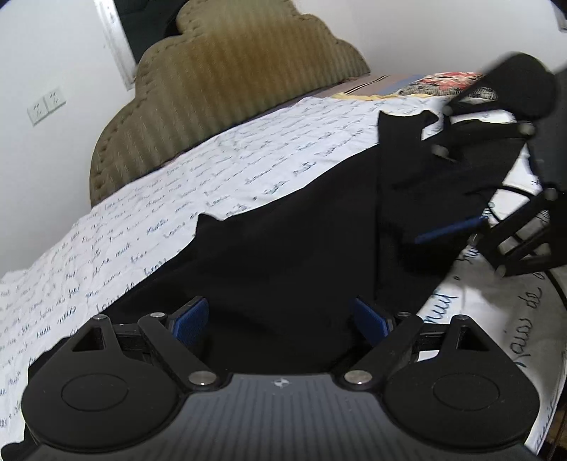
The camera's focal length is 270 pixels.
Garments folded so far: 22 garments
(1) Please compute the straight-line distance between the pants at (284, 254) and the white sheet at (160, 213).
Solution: They're about 0.316 m apart.
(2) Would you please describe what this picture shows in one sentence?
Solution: A black garment is spread on a bed with a white printed sheet and a padded headboard, with black gripper parts in the foreground and at the right.
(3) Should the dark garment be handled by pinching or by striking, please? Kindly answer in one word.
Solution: Pinching
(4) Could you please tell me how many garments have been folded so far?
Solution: 22 garments
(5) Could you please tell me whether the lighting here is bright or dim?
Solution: The scene is brightly lit.
